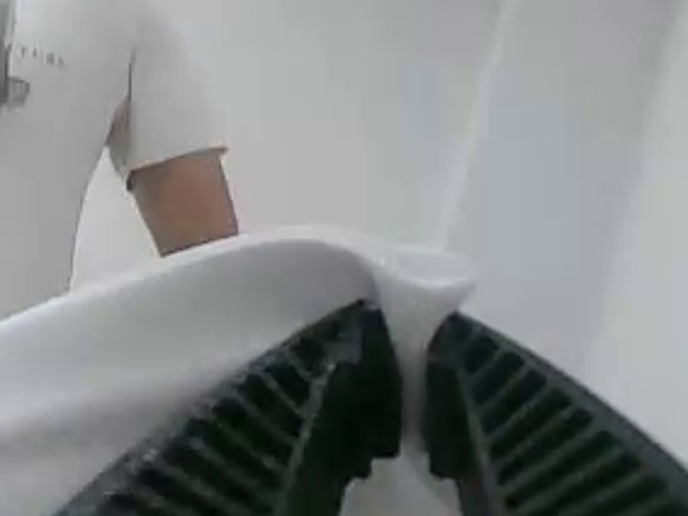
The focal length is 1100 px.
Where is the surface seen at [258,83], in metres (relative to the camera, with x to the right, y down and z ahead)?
(-0.119, -0.241, 1.540)

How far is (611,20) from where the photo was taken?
1.401 metres

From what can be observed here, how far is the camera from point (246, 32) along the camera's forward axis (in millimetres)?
1552

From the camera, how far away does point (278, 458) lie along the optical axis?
10.4cm

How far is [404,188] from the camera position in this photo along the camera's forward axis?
1512mm

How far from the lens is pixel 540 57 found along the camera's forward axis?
4.612ft

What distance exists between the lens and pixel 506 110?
4.590 ft

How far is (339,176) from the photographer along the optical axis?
1516 millimetres

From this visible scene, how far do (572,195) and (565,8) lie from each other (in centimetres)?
25.7

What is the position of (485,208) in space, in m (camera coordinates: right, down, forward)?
(0.176, -0.061, 1.380)

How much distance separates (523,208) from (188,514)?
1301mm

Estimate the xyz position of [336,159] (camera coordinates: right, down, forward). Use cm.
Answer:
(-1.1, -13.5, 152.1)

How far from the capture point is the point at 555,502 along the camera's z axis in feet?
0.307

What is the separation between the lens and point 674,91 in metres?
1.265
